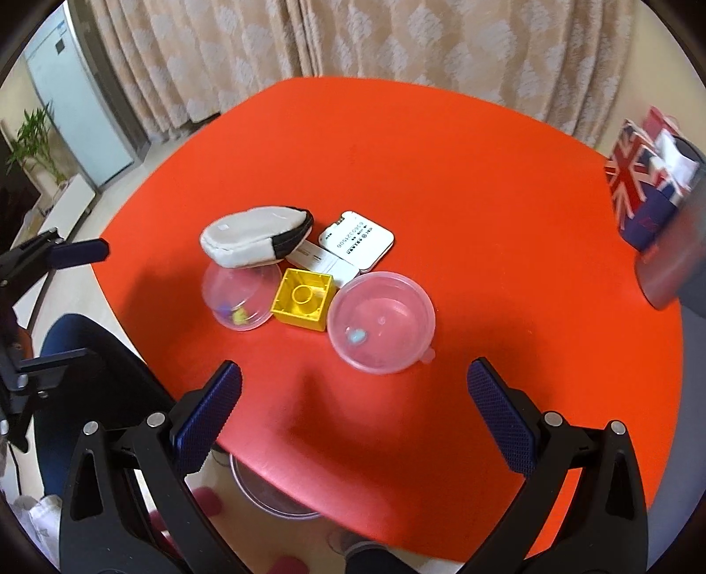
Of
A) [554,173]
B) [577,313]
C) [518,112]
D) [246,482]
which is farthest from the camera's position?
[246,482]

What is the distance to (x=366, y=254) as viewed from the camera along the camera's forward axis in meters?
0.19

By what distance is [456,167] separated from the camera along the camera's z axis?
0.783ft

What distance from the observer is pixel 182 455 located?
56 millimetres

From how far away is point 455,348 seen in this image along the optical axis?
15.7 cm

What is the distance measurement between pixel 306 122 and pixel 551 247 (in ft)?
1.06

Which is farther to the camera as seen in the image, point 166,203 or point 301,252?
point 166,203

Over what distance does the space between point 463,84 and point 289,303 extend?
3.757 ft

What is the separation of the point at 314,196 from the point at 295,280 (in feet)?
0.32

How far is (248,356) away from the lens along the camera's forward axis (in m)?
0.17

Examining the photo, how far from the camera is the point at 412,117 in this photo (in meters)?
0.29

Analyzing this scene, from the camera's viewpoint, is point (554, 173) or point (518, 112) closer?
point (554, 173)

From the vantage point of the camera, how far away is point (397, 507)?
11.4cm

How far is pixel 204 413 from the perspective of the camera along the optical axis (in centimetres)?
7.4

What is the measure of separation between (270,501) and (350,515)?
0.35 m

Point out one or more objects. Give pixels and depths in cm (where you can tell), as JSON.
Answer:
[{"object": "clear dome-shaped container", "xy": [241, 298]}, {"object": "yellow toy block", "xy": [305, 300], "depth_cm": 16.9}, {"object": "clear round tub", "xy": [382, 320]}, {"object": "grey zip pouch", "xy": [256, 239], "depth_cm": 14.9}]

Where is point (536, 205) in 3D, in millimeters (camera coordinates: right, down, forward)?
(175, -76, 208)

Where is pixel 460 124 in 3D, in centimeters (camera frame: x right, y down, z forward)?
(13.7, -20.5, 28.1)
